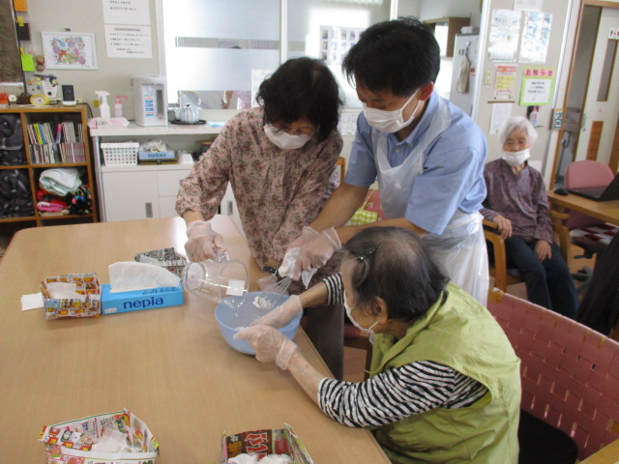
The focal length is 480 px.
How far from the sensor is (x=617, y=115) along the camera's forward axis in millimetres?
5363

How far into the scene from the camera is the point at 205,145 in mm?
3730

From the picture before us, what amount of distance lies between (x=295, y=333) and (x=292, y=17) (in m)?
3.32

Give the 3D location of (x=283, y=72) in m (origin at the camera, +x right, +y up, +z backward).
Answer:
(-0.07, 0.44, -1.32)

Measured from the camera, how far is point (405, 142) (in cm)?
139

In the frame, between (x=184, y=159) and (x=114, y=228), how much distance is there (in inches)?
61.6

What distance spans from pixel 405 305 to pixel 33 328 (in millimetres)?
991

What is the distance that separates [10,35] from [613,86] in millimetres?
5695

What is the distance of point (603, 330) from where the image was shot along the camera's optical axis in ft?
7.27

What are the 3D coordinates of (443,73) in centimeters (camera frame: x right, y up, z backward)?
(133, 157, -474)

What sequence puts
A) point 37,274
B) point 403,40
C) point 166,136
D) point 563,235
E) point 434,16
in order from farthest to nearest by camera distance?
point 434,16, point 166,136, point 563,235, point 37,274, point 403,40

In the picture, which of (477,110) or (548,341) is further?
(477,110)

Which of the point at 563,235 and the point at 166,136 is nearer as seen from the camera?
the point at 563,235

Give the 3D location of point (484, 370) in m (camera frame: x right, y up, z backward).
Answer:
(0.34, -0.27, -0.94)

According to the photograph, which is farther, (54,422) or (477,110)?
(477,110)

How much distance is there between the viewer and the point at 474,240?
5.07ft

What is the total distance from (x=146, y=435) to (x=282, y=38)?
359 cm

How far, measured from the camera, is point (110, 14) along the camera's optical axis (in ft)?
11.1

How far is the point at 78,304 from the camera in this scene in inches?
51.9

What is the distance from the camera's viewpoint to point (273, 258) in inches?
63.6

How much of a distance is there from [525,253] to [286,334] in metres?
1.95

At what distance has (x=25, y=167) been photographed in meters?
3.20

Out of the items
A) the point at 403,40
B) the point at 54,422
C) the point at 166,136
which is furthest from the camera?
the point at 166,136
